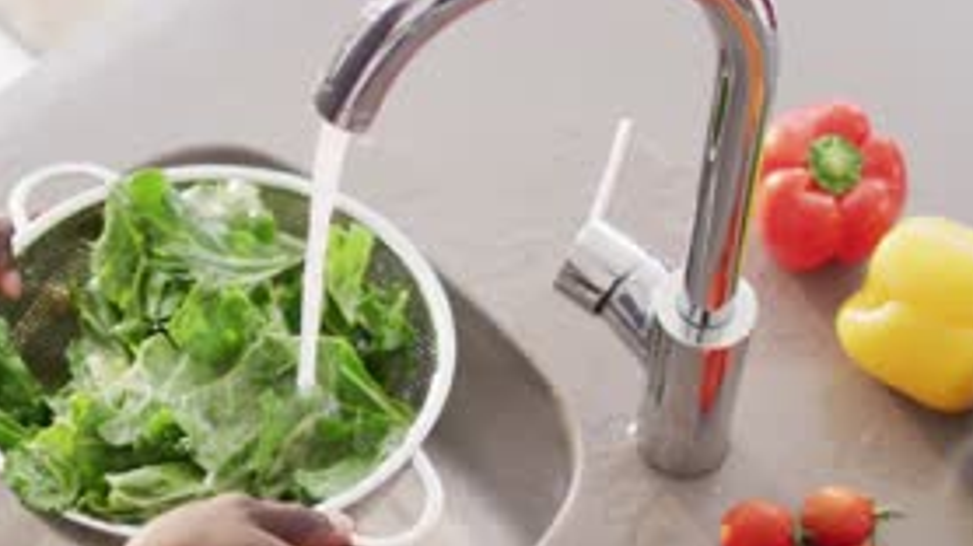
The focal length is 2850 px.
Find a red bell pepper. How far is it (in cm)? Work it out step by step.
Location: (827, 187)
Edge pixels: (803, 271), (848, 103)
Apparent size = sqrt((848 - 803)^2 + (271 - 103)^2) = 174 px
Physical size ≈ 8.7 cm
Distance from the camera = focal length * physical size / apparent size = 2850 * 8.7 / 174 = 142.5 cm
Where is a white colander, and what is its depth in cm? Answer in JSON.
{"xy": [288, 204], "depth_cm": 141.5}
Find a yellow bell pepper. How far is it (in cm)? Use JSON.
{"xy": [936, 313], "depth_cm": 135.6}
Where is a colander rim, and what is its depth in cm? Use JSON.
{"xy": [271, 180], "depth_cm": 140.8}
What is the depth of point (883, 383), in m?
1.399
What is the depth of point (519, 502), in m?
1.460
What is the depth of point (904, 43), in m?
1.523
